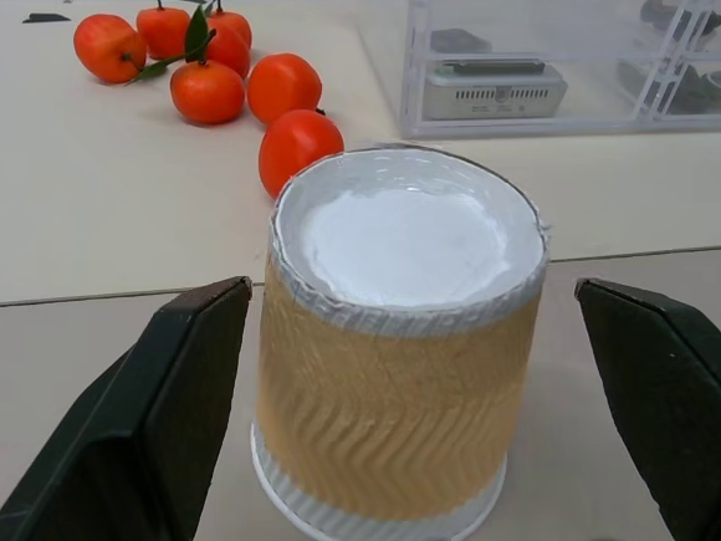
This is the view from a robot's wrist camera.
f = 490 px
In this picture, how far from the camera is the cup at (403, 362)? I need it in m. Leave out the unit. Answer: 0.087
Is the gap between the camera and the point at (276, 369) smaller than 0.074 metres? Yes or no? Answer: no
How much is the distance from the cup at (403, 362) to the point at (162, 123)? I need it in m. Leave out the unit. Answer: 0.263
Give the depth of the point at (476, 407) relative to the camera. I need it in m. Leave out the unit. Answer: 0.098
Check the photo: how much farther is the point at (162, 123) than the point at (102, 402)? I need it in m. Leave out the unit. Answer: 0.231
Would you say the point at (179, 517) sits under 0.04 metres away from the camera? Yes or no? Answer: no
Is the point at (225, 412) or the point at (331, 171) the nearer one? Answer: point at (225, 412)
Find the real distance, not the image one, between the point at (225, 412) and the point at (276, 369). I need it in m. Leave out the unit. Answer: 0.017
